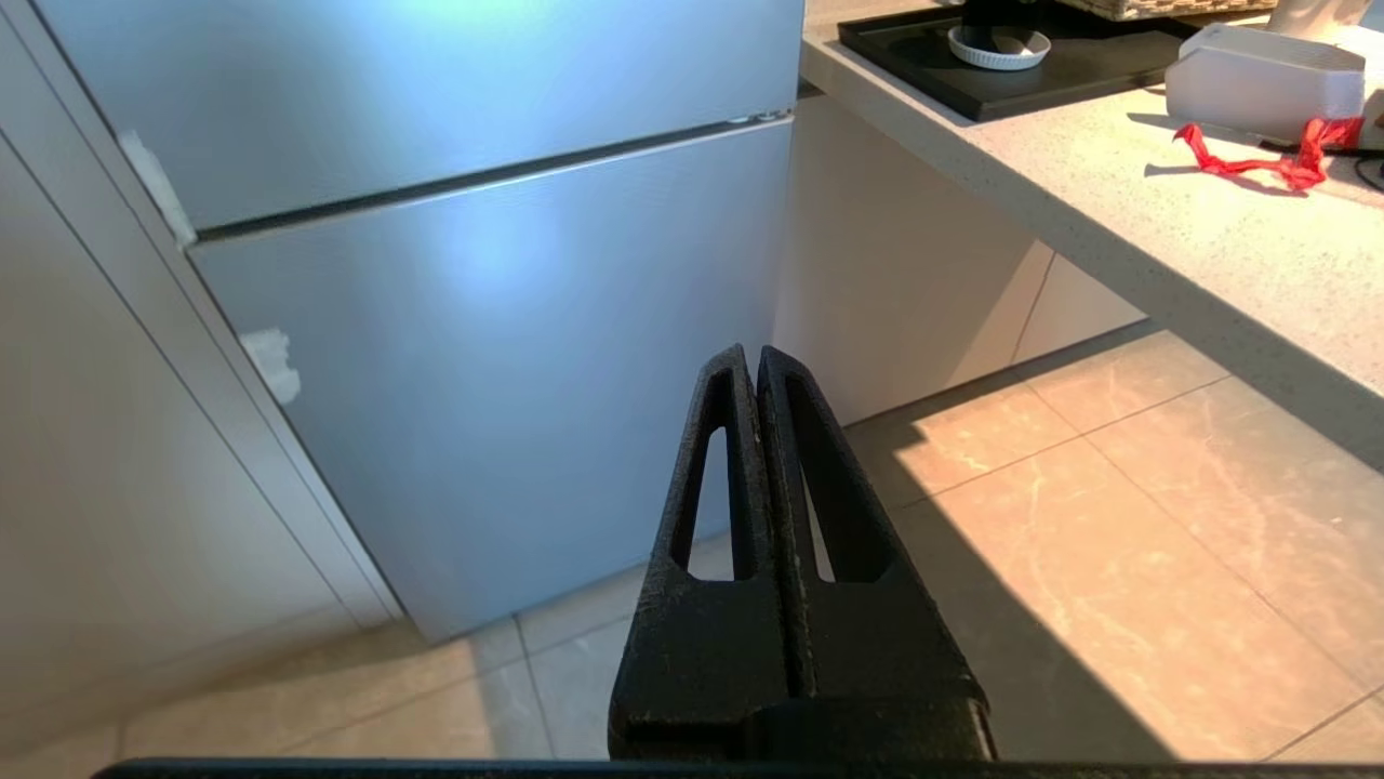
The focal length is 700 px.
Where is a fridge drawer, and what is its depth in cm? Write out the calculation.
Position in the image: (300, 104)
Edges: (105, 114), (755, 114)
Size in pixels = 755 - 105 = 650 px
True size: about 57.1 cm
Depth = focal length * true size / size in pixels = 700 * 57.1 / 650 = 61.5 cm
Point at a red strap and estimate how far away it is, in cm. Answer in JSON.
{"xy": [1328, 131], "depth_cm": 58.9}
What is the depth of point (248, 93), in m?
0.56
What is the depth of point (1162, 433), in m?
1.51
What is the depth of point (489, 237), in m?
0.72
